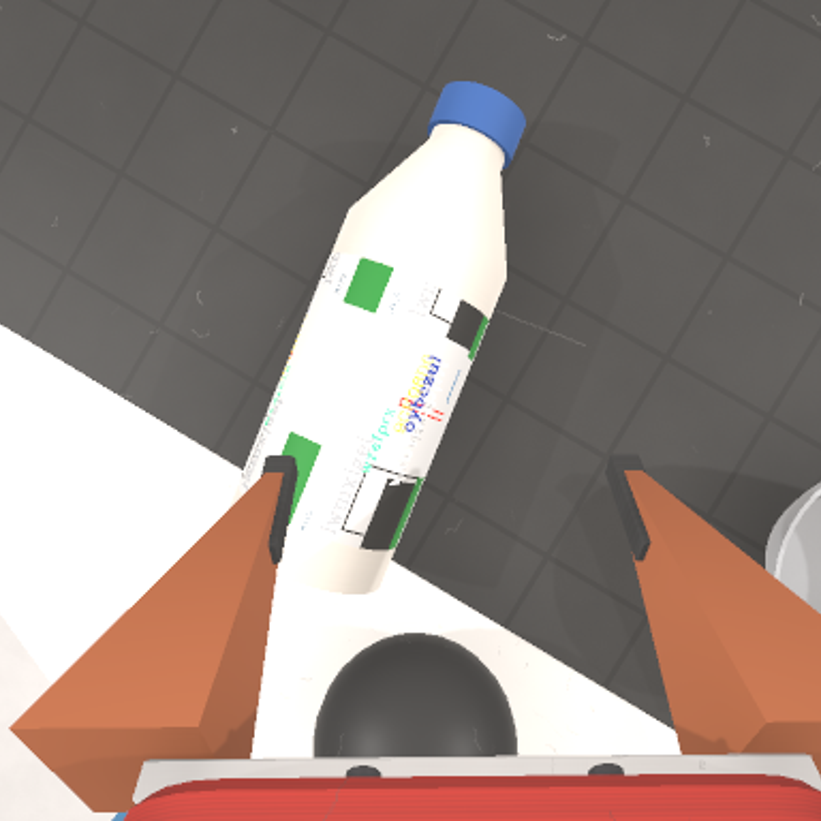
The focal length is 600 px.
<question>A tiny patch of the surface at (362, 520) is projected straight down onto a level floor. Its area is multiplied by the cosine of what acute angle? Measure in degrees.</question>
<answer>34°</answer>
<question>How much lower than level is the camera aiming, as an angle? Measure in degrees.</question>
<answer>87°</answer>
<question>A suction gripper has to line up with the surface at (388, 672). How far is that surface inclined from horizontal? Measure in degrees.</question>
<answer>65°</answer>
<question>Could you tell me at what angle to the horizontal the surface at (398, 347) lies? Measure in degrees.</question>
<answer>14°</answer>
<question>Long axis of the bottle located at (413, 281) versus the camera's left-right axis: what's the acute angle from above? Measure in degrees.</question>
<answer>68°</answer>
